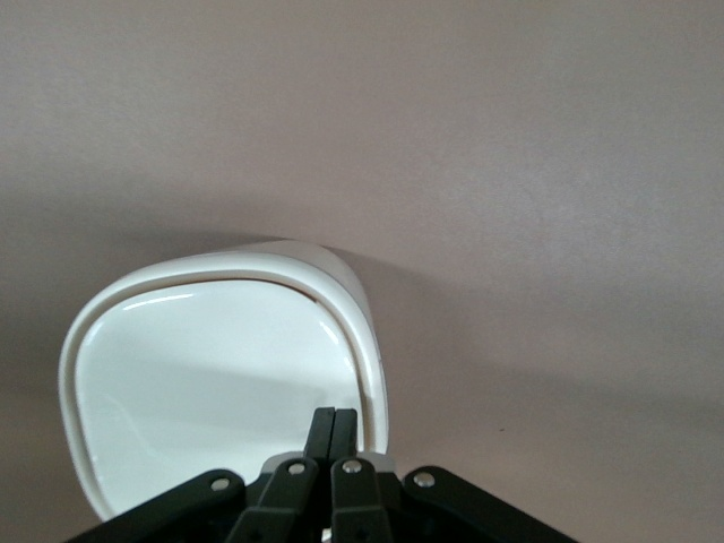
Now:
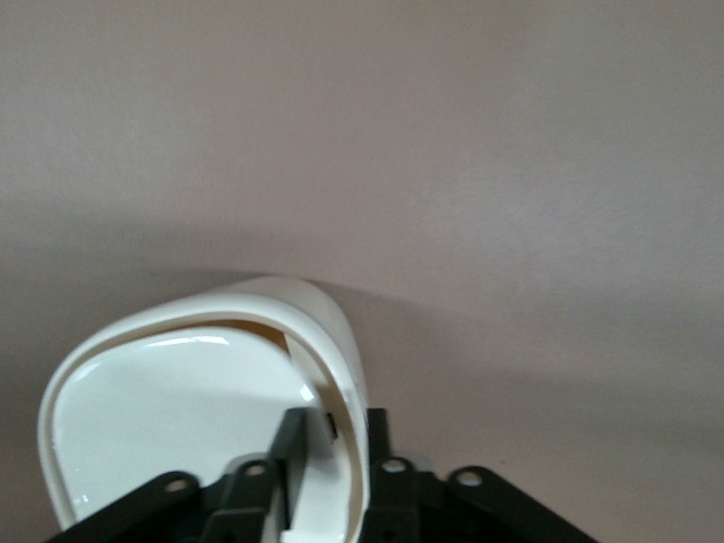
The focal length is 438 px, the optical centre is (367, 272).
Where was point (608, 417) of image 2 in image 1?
[610, 391]
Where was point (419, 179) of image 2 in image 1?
[435, 140]
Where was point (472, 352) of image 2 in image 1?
[479, 319]
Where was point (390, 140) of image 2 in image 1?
[408, 98]
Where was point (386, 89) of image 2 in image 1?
[406, 44]
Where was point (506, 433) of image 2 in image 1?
[508, 402]
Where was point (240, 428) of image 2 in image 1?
[248, 375]
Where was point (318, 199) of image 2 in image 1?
[331, 156]
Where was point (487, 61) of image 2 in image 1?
[512, 18]
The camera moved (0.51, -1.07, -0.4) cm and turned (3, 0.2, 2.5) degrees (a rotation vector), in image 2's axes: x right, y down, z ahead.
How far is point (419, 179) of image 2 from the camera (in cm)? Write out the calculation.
Match in image 1: (435, 140)
Lens distortion: small
With the camera's turn undone = (435, 140) rotated by (-3, -0.2, -2.5) degrees = (427, 162)
Shift in y = 162 - 179 = -17 px
Pixels from centre = 162 - 272 = -110 px
Depth = (focal length · move down - pixels from centre · move ahead) / shift = (438 · (-1.07) - (-110) · (-0.4)) / (-17) = (-468.66 - 44) / (-17) = -512.66 / (-17) = 30.2 cm
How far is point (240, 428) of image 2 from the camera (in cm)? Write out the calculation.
Match in image 1: (248, 375)
Lens distortion: small
With the camera's turn undone = (248, 375) rotated by (-3, -0.2, -2.5) degrees = (250, 405)
Shift in y = 405 - 428 = -23 px
Pixels from centre = 405 - 272 = 133 px
Depth = (focal length · move down - pixels from centre · move ahead) / shift = (438 · (-1.07) - 133 · (-0.4)) / (-23) = (-468.66 - (-53.2)) / (-23) = -415.46 / (-23) = 18.1 cm
